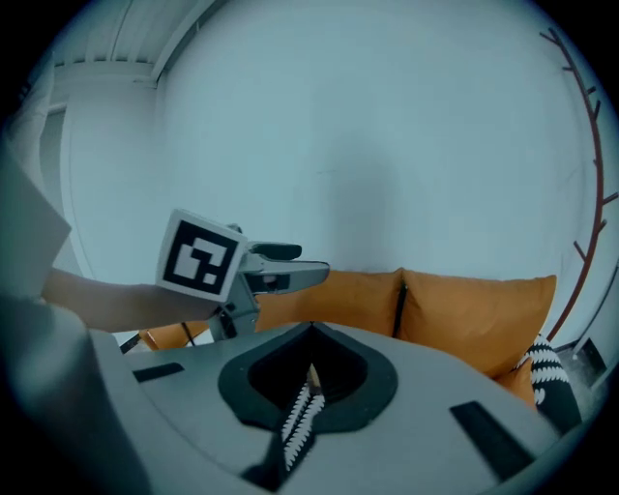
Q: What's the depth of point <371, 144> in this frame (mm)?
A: 373mm
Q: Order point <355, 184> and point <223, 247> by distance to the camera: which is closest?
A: point <223, 247>
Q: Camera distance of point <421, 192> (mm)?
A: 364mm
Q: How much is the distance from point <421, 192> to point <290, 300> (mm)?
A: 516mm
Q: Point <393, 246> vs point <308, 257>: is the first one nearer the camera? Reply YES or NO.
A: YES
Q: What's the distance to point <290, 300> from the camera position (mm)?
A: 422mm
